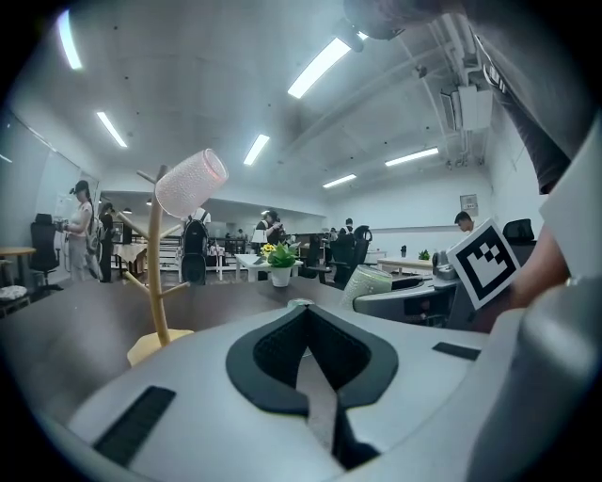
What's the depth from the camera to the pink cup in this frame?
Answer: It's about 0.5 ft away.
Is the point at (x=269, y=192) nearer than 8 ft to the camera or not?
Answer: no
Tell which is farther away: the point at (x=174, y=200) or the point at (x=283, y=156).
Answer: The point at (x=283, y=156), it's more distant.
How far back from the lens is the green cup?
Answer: Its depth is about 0.6 ft.
